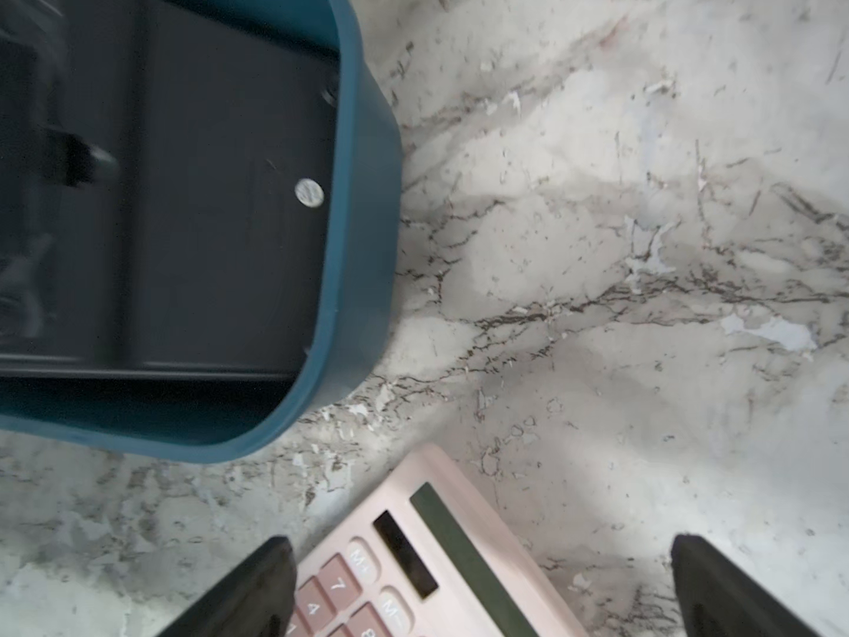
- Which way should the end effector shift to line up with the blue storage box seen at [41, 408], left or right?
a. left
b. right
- a
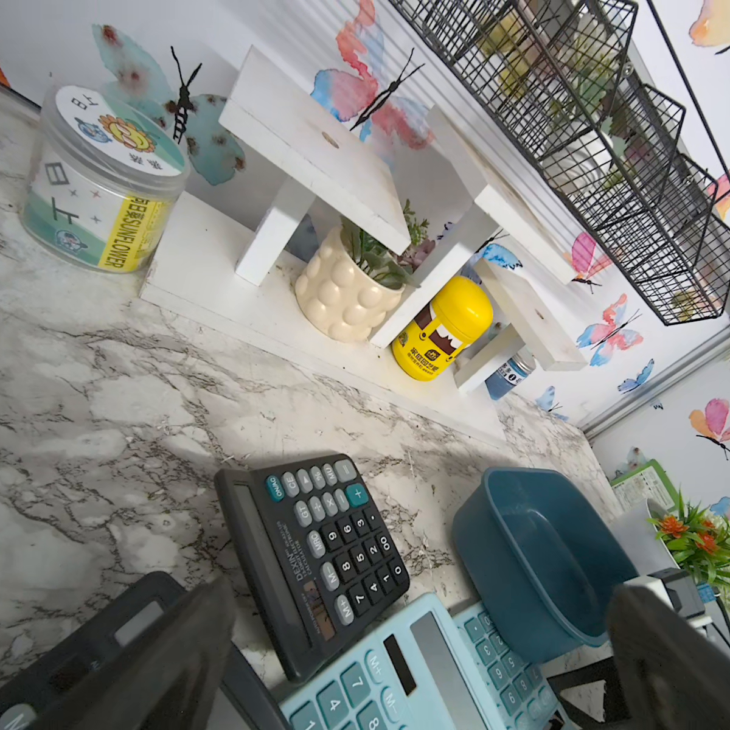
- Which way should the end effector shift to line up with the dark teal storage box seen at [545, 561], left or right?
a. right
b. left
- a
